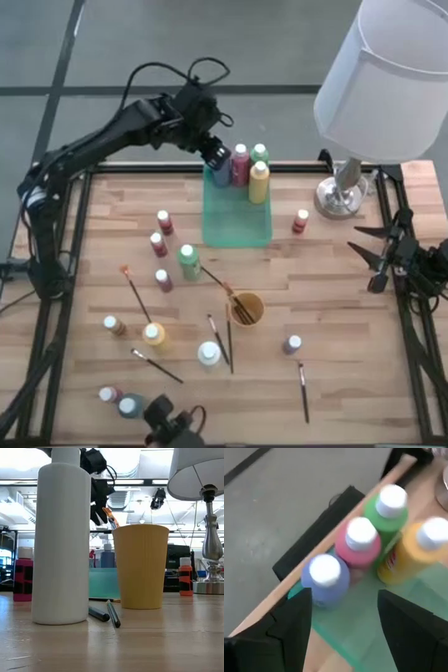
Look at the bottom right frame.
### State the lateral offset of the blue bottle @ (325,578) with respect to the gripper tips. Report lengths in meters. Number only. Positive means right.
-0.012

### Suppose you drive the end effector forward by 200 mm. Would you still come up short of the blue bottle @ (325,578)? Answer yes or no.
no

